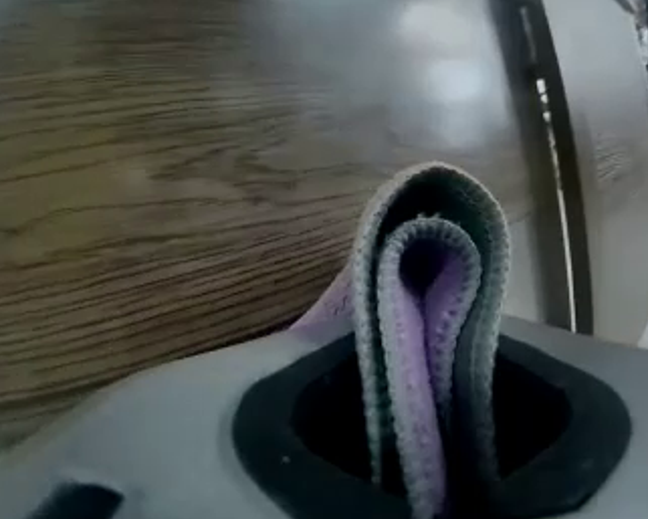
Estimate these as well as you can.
**At what distance from the camera does pixel (251, 136) appear in mm? Just the number.**
108

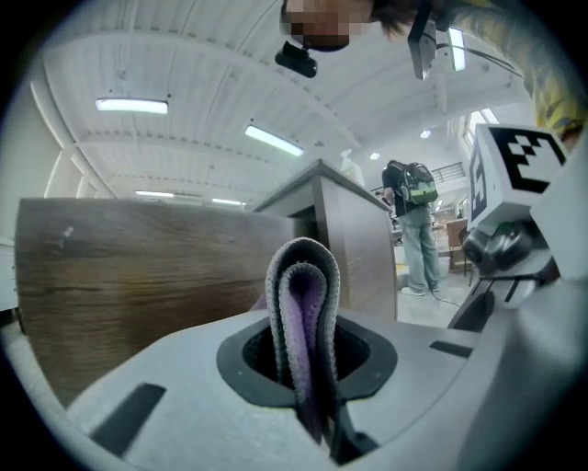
**At what distance from the camera does pixel (302, 109) appear in mm? Just the number.**
1892

